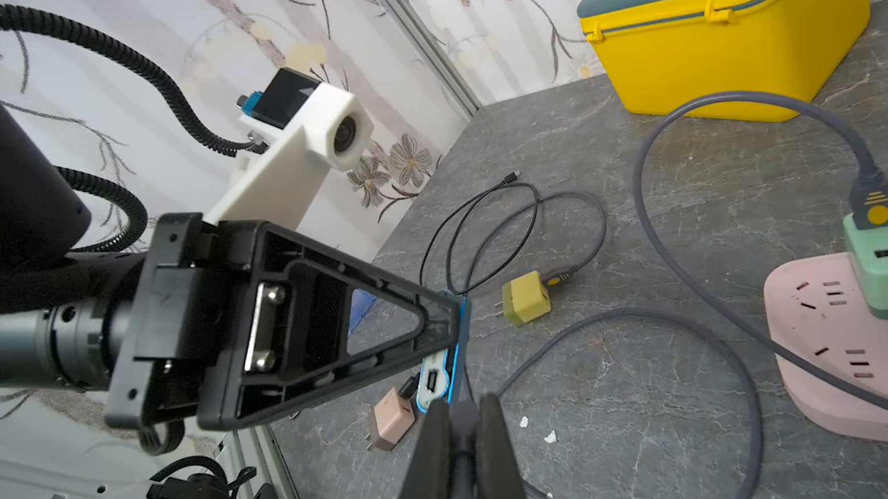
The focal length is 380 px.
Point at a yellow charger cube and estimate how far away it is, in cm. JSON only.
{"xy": [527, 304], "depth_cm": 39.2}
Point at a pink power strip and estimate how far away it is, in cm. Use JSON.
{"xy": [871, 349], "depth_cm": 20.8}
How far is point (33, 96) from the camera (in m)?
0.516
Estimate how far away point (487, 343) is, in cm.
42.6
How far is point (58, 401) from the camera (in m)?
0.548
